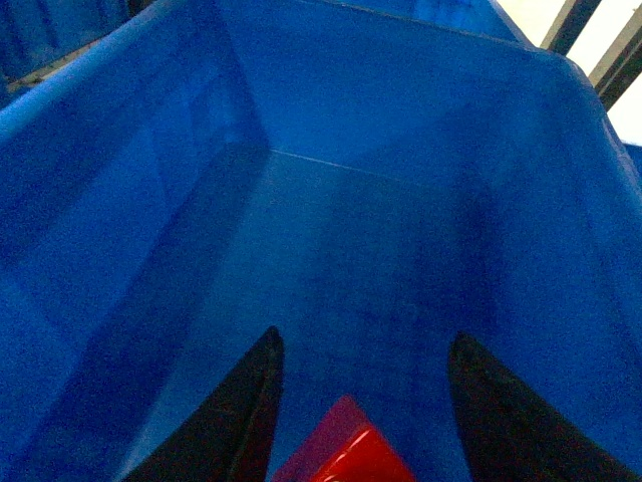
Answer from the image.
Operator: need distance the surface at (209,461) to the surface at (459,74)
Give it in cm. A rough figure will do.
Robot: 37 cm
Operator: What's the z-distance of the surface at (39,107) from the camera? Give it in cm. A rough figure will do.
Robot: 19 cm
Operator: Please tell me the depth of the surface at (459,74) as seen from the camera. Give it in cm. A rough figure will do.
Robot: 35 cm
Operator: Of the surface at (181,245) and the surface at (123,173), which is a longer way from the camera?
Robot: the surface at (181,245)
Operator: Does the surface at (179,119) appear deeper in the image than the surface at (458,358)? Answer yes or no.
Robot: yes
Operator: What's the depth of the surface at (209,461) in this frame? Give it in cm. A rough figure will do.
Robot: 6 cm
